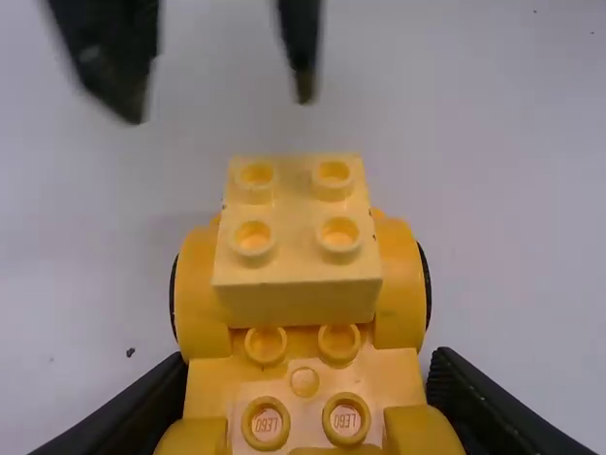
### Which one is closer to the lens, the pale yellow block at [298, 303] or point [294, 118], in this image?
The pale yellow block at [298, 303].

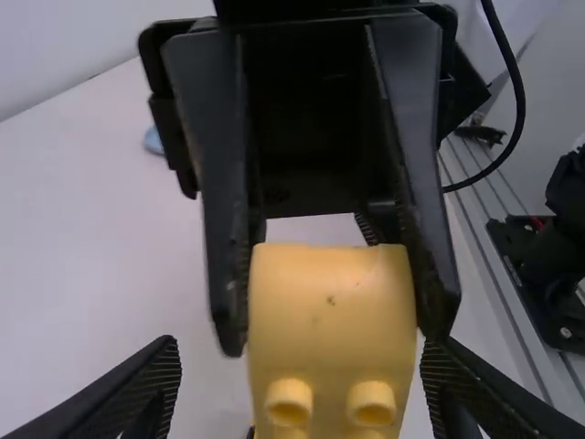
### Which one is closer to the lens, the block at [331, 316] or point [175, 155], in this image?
The block at [331, 316].

